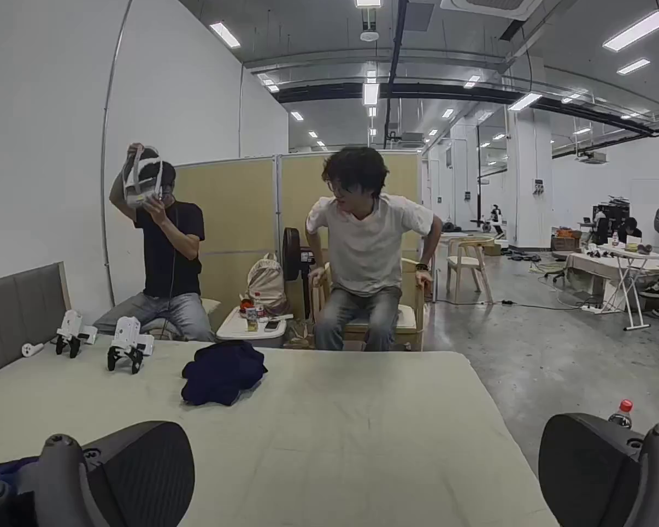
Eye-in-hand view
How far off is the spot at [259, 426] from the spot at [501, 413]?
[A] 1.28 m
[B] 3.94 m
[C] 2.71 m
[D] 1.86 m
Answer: A
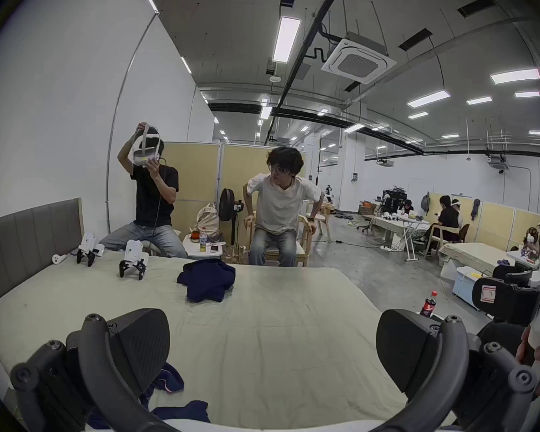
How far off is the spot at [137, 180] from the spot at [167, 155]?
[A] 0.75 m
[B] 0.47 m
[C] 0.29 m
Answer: A
